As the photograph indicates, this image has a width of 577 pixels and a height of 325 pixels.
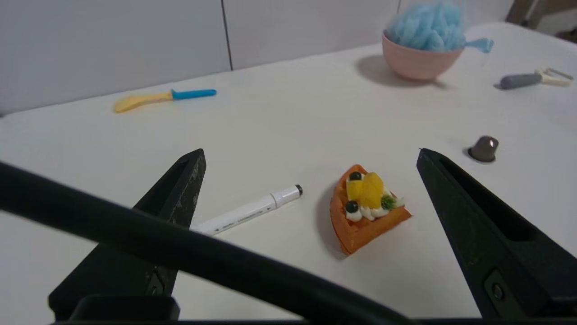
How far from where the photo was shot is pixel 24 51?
0.456 meters

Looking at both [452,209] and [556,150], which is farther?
[556,150]

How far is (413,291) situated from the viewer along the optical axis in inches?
10.39

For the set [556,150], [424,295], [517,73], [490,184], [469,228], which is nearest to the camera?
[469,228]

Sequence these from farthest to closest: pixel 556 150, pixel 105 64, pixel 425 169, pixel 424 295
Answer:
pixel 105 64 → pixel 556 150 → pixel 424 295 → pixel 425 169

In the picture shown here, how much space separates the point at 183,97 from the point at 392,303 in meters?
0.454

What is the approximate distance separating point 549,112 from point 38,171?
77.8 cm

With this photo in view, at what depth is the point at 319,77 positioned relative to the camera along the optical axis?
574mm

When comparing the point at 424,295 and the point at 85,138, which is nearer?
the point at 424,295

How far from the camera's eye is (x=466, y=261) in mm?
91

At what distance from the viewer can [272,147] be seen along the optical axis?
0.418 meters

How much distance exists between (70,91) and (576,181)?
0.781m

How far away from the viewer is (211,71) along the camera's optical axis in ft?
1.939

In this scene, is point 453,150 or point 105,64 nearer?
point 453,150

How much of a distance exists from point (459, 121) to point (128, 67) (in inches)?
22.72

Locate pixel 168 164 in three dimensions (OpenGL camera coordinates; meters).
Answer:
(-0.163, 0.001, -0.397)

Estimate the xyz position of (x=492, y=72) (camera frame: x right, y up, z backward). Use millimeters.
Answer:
(410, 183, -575)

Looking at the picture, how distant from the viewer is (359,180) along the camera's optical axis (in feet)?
0.966

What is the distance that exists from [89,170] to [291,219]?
0.285 metres

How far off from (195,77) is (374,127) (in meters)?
0.368

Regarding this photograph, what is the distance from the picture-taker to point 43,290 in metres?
0.272

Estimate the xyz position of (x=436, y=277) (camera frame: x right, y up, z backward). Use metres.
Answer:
(0.141, -0.107, -0.273)

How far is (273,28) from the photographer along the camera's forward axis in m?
0.583
